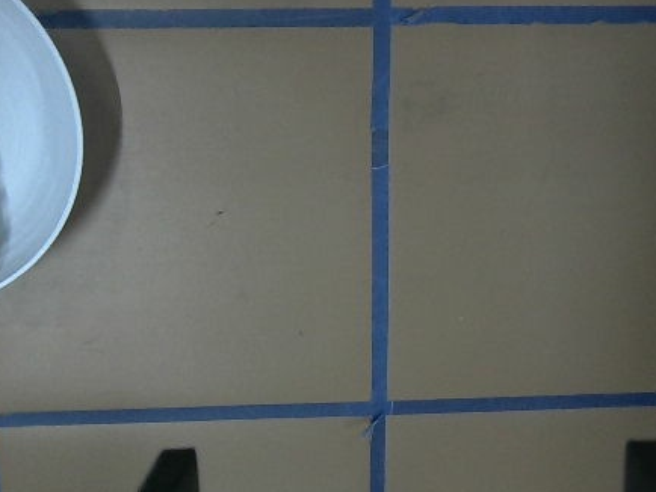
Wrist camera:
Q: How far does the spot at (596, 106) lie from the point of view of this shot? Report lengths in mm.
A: 393
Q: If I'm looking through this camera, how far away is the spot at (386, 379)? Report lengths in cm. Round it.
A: 44
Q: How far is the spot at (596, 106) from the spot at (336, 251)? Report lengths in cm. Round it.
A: 17
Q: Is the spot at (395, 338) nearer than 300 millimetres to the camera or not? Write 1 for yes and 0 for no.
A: 0
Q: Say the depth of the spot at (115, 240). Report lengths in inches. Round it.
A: 16
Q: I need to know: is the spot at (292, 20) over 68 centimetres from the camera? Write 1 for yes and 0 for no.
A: 0
